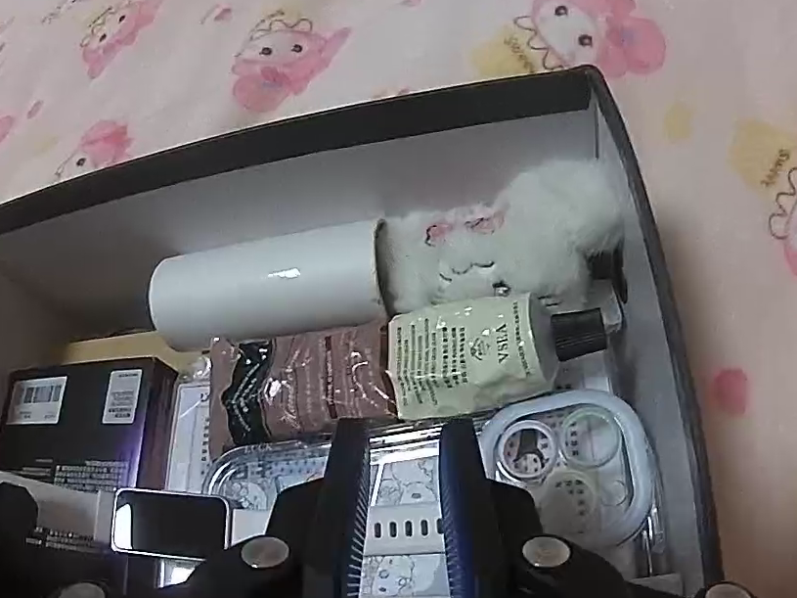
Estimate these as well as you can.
Operator: Which direction, left or right, in the image should the brown pouch be carried to place it onto the fluffy toy?
a) right
b) left
Robot: a)
Operator: If you cut the photo vertically between the white roll and the fluffy toy, would the fluffy toy be on the right-hand piece?
a) no
b) yes
Robot: b)
Operator: Suppose the robot wants the white roll dead centre in its view. Should it rotate the camera left or right?
a) left
b) right
Robot: a)
